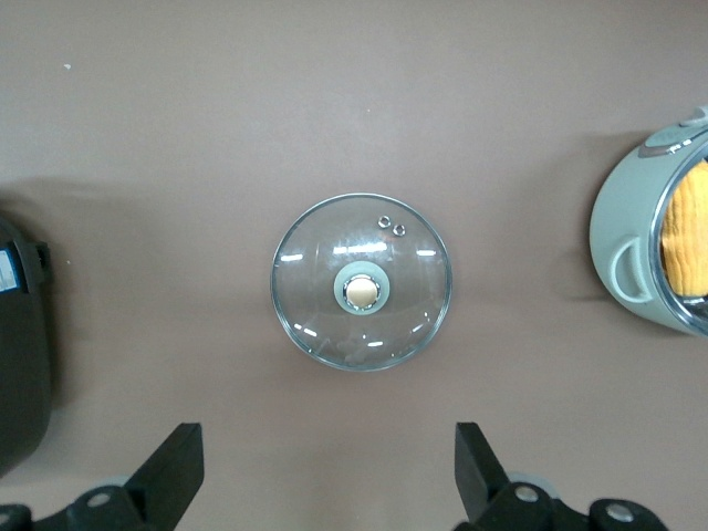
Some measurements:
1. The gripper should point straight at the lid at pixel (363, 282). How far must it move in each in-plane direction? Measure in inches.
right by 0.7, up by 0.5
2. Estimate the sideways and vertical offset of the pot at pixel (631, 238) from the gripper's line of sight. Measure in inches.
right by 11.7, up by 2.8
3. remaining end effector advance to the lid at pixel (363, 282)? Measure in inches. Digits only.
15.0
